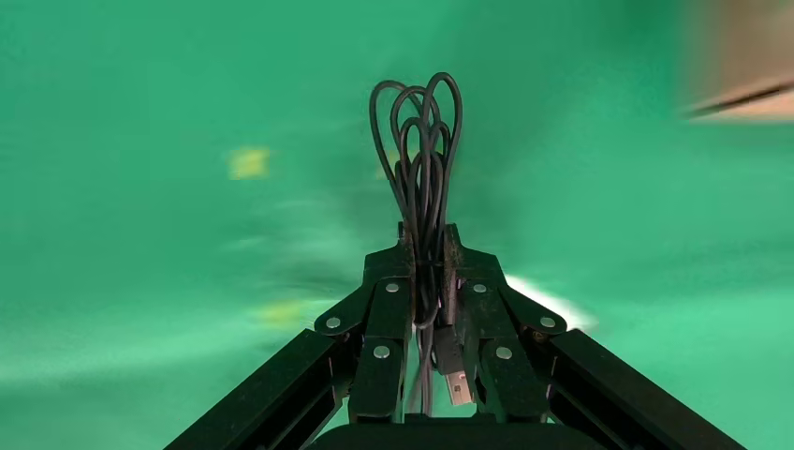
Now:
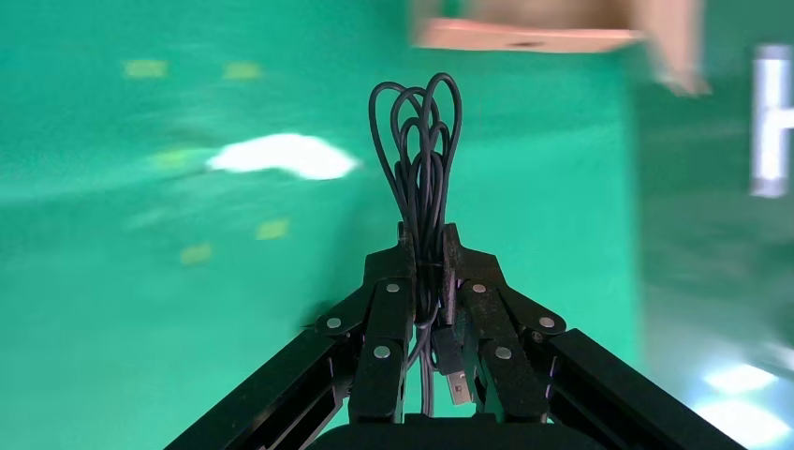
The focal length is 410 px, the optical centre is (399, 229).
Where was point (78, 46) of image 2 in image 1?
[81, 144]
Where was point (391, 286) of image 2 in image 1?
on the gripper
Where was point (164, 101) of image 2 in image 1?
[203, 223]
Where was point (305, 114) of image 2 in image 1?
hidden
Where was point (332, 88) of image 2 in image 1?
[467, 192]
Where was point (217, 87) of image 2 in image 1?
[286, 198]
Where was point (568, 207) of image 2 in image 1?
out of view
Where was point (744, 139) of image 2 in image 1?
out of view
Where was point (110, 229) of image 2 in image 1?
[113, 429]
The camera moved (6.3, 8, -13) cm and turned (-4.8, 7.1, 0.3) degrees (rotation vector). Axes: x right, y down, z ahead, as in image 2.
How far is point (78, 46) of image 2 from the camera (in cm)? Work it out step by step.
In image 1: (81, 144)
Lens distortion: small
With the camera's turn undone = (81, 144) rotated by (4.8, -7.1, -0.3) degrees = (-19, 97)
Shift in x = -19 − 78 = -97 px
Pixels from centre = -19 − 399 = -418 px
Depth = (focal length × move right − pixels from centre × move ahead) / shift = (410 × 6.3 − (-418) × (-13)) / (-97) = (2583 − 5434) / (-97) = -2851 / (-97) = 29.4 cm
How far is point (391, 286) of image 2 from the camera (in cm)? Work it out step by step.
In image 1: it moves with the camera, so can't triangulate
Depth by eye ≈ 11.7 cm
